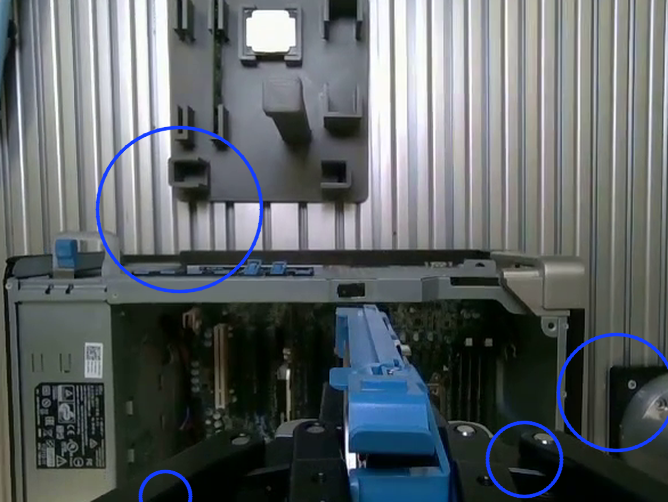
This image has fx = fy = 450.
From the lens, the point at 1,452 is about 498 mm away.
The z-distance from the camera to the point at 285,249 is 490 mm.
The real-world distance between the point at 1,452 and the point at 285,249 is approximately 394 mm.
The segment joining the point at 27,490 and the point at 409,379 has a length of 339 mm.
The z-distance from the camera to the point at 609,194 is 500 mm.
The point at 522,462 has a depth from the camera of 112 mm.
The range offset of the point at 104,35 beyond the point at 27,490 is 173 mm.
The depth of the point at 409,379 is 132 mm.
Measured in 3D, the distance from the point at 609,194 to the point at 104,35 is 583 mm.
